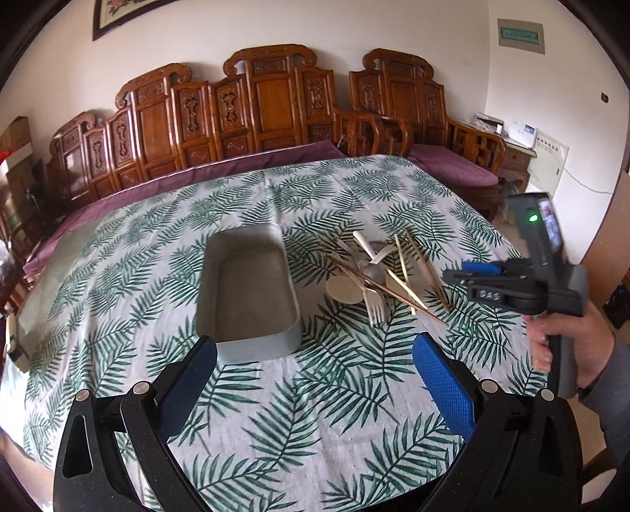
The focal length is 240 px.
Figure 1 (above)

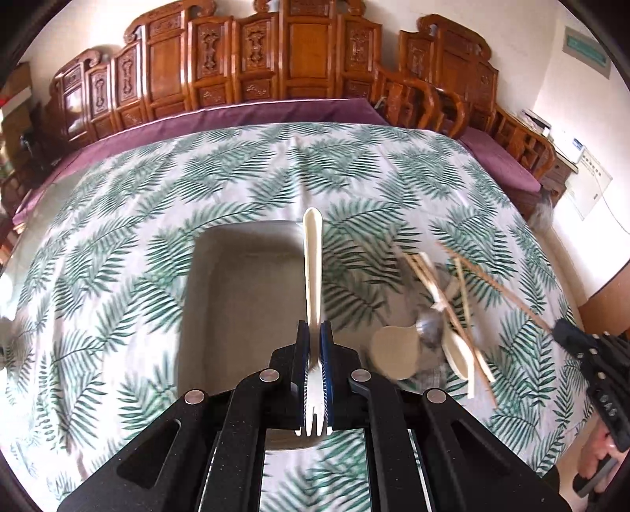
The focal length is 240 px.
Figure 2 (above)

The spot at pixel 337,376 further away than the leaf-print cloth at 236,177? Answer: No.
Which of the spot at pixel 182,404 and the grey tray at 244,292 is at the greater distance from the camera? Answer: The grey tray at 244,292 lies farther out.
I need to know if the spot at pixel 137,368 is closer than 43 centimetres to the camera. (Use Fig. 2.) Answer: Yes.
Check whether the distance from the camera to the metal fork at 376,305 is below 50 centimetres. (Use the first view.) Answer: Yes.
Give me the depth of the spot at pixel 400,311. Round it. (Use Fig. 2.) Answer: 25 centimetres or so.
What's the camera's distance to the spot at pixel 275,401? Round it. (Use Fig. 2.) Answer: It's about 7 centimetres away.
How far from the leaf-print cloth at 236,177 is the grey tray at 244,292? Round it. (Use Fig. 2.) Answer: That's roughly 22 centimetres.
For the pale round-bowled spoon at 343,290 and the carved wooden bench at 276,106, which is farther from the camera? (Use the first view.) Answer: The carved wooden bench.
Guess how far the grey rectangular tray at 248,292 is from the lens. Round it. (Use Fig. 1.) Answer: 35 centimetres, roughly.
